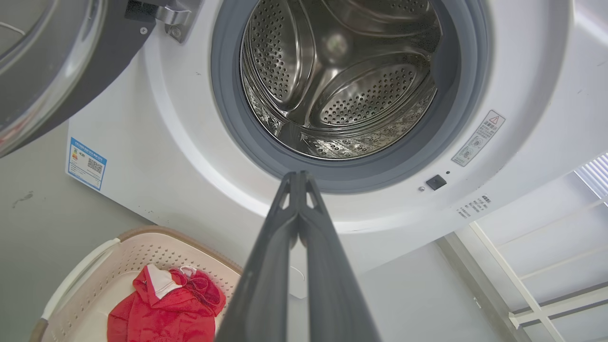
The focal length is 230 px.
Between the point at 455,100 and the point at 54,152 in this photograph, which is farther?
the point at 54,152

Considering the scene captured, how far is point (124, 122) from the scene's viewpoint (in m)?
0.351

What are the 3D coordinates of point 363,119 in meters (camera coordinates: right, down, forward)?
(0.194, -0.147, 0.741)

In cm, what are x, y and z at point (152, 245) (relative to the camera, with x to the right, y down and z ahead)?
(-26.4, 14.1, 40.6)

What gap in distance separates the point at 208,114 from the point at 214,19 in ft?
0.421

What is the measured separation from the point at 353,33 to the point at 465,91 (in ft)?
1.358

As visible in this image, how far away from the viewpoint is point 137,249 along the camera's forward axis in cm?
39.6

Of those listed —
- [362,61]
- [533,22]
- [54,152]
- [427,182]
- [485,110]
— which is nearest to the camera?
[533,22]

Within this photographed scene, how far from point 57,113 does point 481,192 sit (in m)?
0.530

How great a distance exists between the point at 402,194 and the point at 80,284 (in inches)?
19.11

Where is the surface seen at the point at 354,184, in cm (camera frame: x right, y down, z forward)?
(8.5, 3.1, 38.3)

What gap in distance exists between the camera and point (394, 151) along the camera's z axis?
0.379m

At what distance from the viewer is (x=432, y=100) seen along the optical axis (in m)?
0.332

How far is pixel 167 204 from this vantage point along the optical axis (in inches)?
17.90

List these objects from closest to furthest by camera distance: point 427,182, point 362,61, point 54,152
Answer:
1. point 427,182
2. point 54,152
3. point 362,61

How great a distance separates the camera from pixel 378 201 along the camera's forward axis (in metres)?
0.400

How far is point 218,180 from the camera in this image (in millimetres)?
408

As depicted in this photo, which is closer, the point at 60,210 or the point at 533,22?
the point at 533,22

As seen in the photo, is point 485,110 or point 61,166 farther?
point 61,166

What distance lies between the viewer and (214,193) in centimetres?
41.3

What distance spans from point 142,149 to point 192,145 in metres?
0.083

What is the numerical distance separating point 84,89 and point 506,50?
1.486 feet

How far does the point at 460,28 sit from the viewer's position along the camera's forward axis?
241 millimetres
